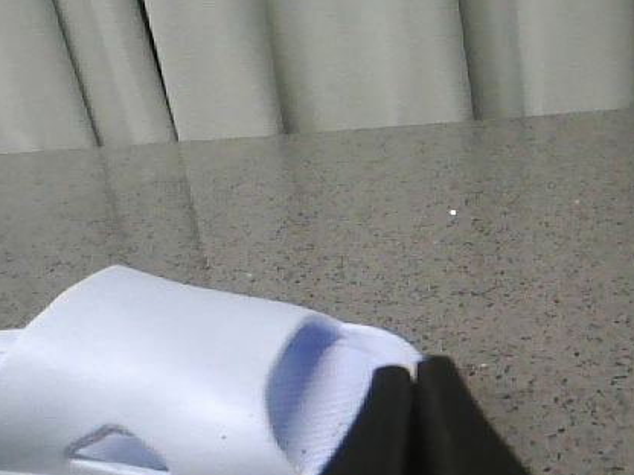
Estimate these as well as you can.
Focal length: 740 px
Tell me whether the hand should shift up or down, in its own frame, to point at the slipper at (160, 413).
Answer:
Down.
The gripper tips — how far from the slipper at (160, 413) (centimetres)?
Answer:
About 12.6 centimetres.
